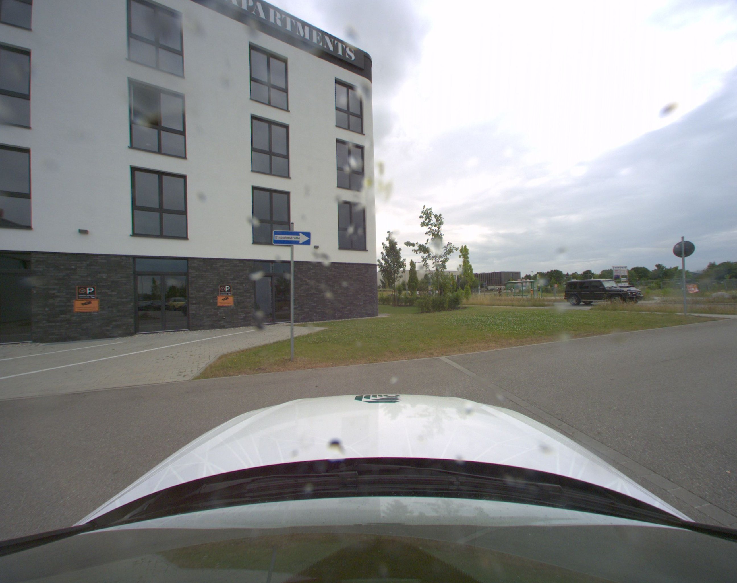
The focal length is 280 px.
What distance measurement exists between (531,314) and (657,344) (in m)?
6.22

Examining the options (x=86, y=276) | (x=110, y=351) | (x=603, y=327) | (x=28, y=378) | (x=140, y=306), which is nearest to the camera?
(x=28, y=378)

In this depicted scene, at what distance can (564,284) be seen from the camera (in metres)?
22.5

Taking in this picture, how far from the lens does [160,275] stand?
34.7 ft

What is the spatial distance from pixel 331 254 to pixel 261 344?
7145mm

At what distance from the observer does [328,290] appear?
1394 centimetres

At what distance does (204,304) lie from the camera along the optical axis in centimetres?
1117

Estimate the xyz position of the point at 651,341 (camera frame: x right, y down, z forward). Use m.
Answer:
(6.64, 1.21, 6.59)

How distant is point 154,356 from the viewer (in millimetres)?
6698

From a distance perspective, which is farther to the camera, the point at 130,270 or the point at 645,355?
the point at 130,270

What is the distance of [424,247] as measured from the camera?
1787 centimetres

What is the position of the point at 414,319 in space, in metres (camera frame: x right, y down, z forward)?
(1.93, 1.34, 12.82)

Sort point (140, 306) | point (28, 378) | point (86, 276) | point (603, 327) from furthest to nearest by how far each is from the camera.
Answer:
point (140, 306), point (86, 276), point (603, 327), point (28, 378)

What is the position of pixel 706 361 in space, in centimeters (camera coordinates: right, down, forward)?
(591, 126, 490)

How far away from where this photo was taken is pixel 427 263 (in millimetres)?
18622

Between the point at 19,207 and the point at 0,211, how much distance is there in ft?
1.42

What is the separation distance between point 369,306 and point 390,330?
217 inches

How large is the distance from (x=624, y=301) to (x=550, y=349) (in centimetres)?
1579

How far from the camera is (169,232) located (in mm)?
10877

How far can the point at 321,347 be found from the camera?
24.3 feet

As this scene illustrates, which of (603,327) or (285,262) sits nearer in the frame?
(603,327)

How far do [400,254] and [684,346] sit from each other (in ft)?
64.0

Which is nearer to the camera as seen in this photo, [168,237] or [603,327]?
[603,327]
